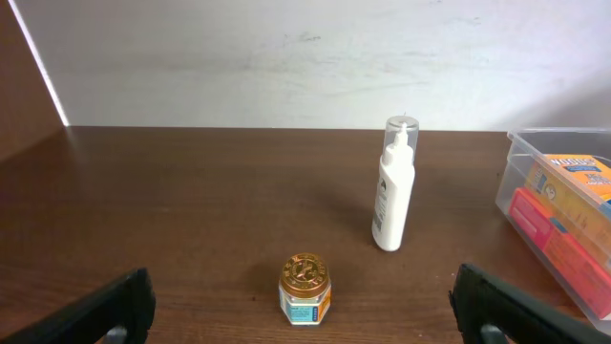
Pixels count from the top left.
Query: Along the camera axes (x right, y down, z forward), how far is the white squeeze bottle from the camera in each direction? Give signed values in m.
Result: (0.085, 0.000, 0.295)
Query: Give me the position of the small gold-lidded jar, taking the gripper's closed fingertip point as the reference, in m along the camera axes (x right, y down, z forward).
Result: (-0.002, 0.057, 0.152)
